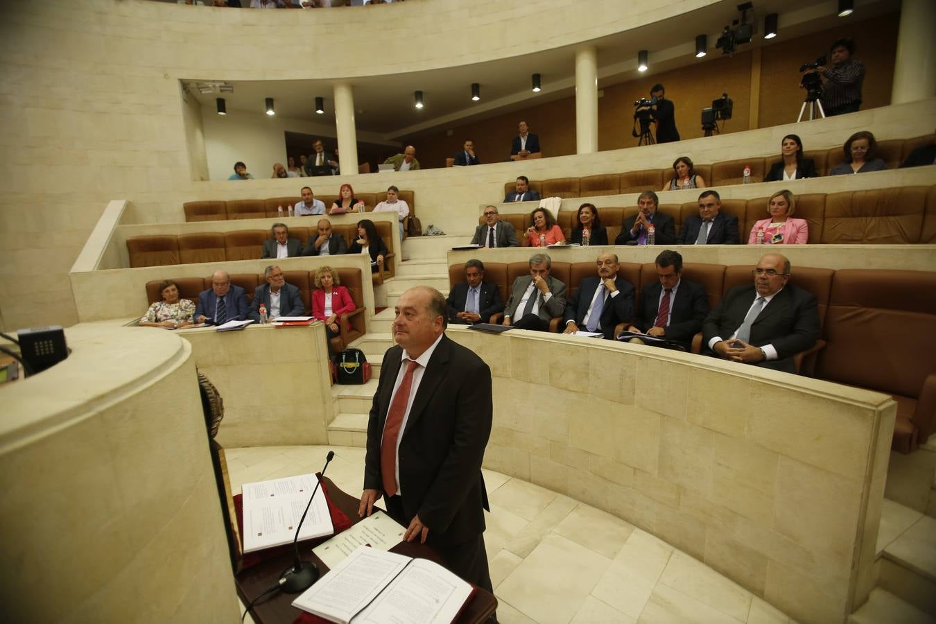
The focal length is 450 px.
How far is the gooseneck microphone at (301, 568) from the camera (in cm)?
109.0
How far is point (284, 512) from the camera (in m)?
1.32
